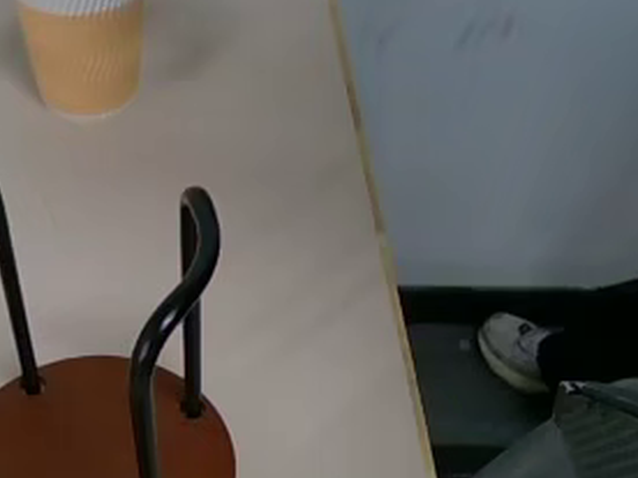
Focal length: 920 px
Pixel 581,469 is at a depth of 10.6 cm.
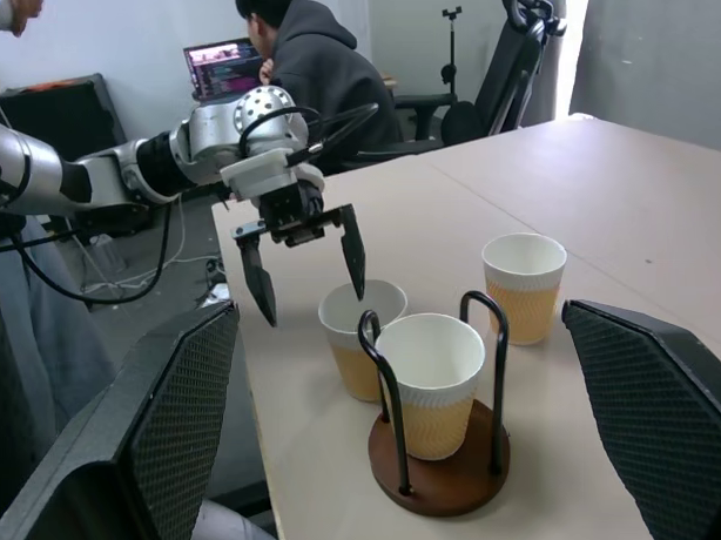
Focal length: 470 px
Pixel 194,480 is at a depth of 7.5 cm.
